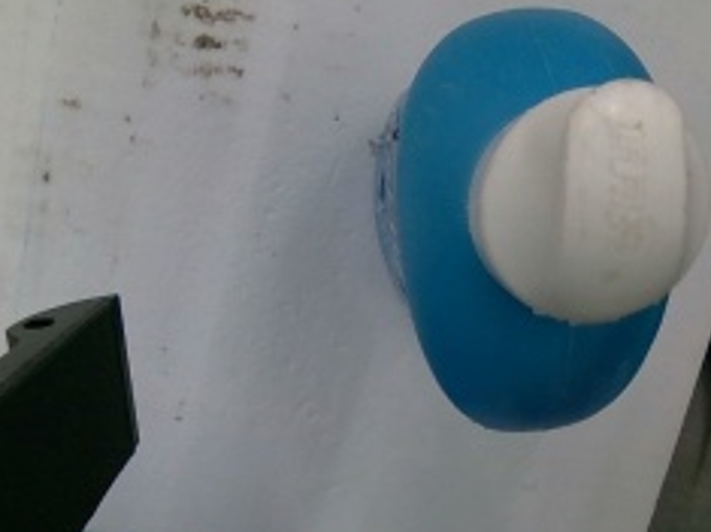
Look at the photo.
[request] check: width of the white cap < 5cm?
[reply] yes
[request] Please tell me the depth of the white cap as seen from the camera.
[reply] approximately 8.5cm
